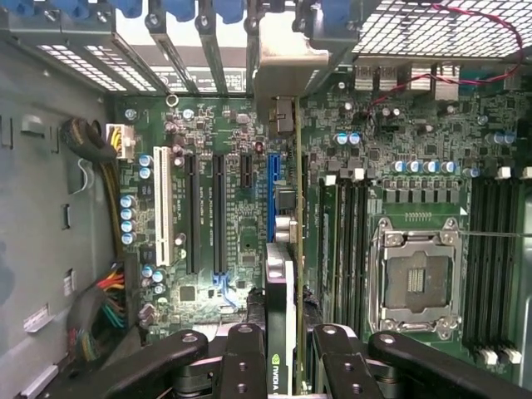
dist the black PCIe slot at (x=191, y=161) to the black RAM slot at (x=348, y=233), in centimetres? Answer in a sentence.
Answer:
The actual distance between the black PCIe slot at (x=191, y=161) and the black RAM slot at (x=348, y=233) is close to 13.1 centimetres.
